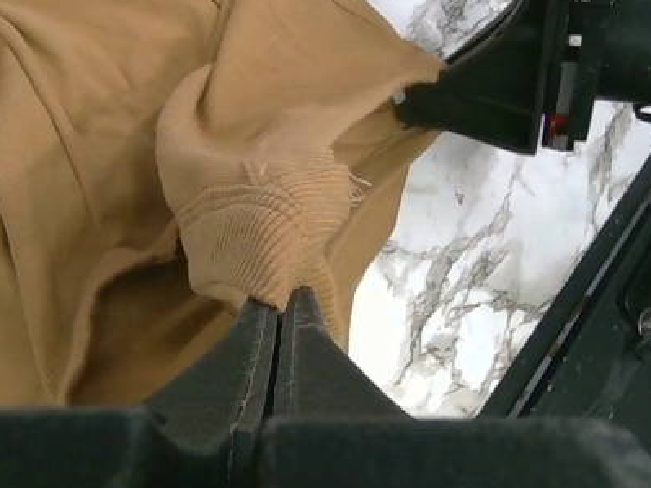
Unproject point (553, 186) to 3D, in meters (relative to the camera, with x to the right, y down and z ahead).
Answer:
(0.167, -0.042, 0.469)

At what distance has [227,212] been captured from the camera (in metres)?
0.155

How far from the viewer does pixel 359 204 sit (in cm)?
34.9

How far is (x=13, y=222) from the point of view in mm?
252

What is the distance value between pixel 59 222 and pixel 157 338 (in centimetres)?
6.4

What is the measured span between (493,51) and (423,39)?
0.348 ft

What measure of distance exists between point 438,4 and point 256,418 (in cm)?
39.9

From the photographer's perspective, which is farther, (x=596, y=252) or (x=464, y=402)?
(x=596, y=252)

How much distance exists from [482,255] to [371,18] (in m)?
0.169

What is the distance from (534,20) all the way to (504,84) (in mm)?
37

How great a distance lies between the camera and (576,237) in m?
0.478

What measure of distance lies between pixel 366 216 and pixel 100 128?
5.77 inches

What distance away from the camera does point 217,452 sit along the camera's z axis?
0.159 ft

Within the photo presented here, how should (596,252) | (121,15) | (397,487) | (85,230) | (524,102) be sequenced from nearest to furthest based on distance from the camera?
1. (397,487)
2. (85,230)
3. (121,15)
4. (524,102)
5. (596,252)

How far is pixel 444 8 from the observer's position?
42.4 cm

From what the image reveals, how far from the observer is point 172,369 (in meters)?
0.274

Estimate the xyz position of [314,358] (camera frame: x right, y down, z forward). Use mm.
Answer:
(-2, 17, 99)

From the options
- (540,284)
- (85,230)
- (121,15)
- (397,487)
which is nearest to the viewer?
(397,487)

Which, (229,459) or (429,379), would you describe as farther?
(429,379)

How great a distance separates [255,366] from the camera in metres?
0.096

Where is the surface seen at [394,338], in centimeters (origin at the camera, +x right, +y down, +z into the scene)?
(4.0, 5.5, 37.9)

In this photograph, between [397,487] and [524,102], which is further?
[524,102]

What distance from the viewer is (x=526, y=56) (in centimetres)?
31.0
